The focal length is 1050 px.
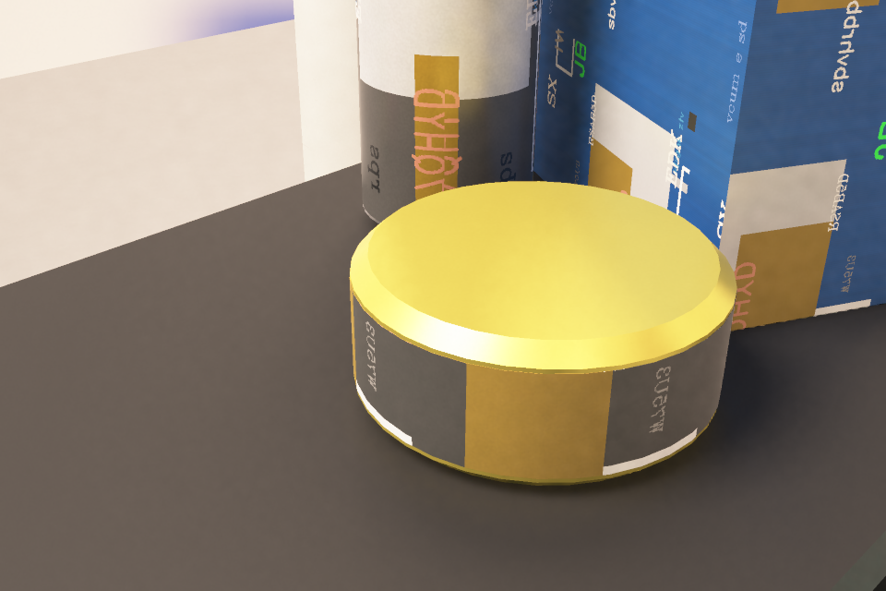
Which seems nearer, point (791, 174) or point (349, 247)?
point (791, 174)

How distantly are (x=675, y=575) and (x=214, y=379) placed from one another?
0.382ft

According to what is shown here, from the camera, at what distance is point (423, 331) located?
20.5 cm

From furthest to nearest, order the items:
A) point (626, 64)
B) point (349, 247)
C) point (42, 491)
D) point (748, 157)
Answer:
point (349, 247), point (626, 64), point (748, 157), point (42, 491)

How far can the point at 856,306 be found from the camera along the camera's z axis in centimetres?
27.8

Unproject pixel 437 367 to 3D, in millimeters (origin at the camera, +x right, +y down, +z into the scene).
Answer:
(-1, 14, 204)

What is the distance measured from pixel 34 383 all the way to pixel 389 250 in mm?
91

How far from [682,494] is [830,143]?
0.096 meters

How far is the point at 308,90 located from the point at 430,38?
0.238 meters

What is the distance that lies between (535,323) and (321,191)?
159 millimetres

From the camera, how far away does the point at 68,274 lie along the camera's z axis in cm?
29.4

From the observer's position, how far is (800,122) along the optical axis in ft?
0.800

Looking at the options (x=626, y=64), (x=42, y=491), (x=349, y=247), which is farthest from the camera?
(x=349, y=247)

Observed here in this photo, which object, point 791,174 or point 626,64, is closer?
point 791,174

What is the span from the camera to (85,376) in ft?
0.818

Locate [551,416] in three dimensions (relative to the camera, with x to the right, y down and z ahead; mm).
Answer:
(21, 23, 201)

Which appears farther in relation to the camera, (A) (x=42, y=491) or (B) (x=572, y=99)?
(B) (x=572, y=99)

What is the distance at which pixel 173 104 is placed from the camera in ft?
13.964

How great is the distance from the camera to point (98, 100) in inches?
169.35

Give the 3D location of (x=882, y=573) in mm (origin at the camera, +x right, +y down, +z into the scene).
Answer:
(90, 57, 215)

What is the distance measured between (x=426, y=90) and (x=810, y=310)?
11.7cm

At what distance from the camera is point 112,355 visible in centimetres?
25.8

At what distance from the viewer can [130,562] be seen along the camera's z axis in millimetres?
195
